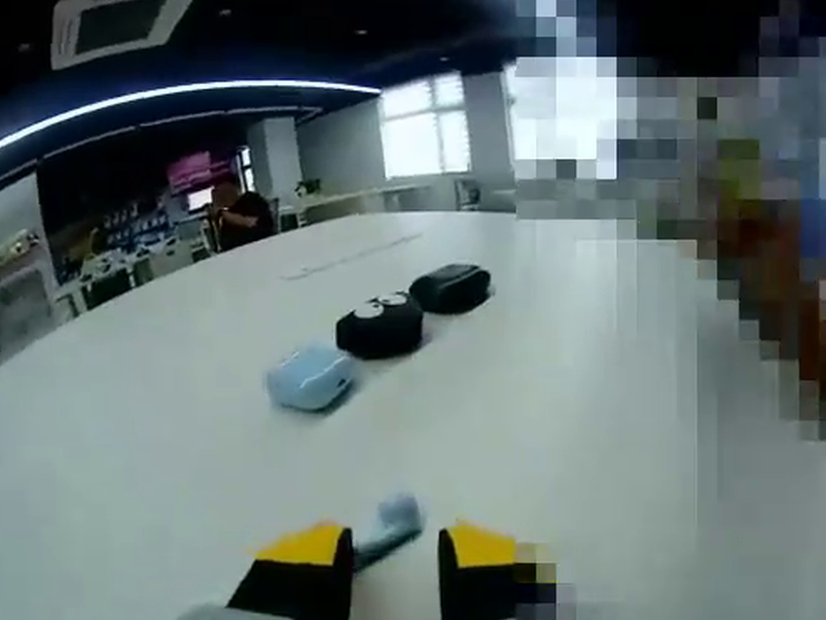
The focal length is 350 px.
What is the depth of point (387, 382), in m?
0.222
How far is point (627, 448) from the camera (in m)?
0.143
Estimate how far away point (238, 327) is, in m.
0.345
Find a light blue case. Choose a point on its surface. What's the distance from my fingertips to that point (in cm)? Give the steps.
Where the fingertips would meet: pixel (386, 497), depth ≈ 12.4 cm
Light blue case: pixel (315, 372), depth ≈ 20.3 cm
Ahead = object depth - fingertip depth = 20.3 - 12.4 = 7.9 cm
Right of the fingertips ≈ -4.3 cm
Down from the fingertips ≈ -4.4 cm
Straight-line distance = √(ahead² + right² + down²) = √(7.9² + (-4.3)² + (-4.4)²) = 10.0 cm
